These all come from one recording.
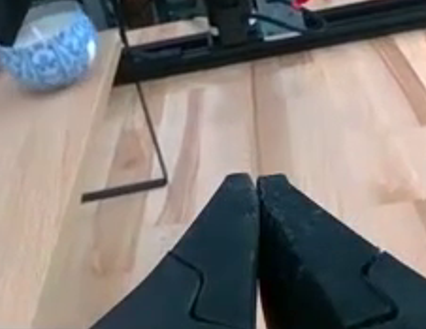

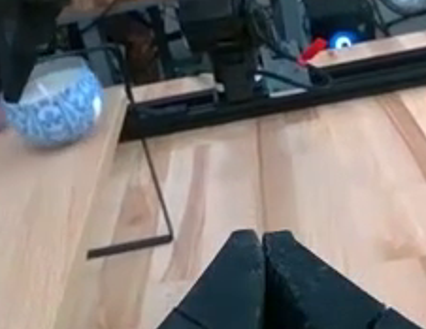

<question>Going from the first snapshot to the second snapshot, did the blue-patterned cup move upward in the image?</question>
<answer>No.</answer>
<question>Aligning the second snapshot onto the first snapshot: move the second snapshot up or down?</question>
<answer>Up.</answer>
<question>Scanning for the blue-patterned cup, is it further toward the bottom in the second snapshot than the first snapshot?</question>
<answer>Yes.</answer>
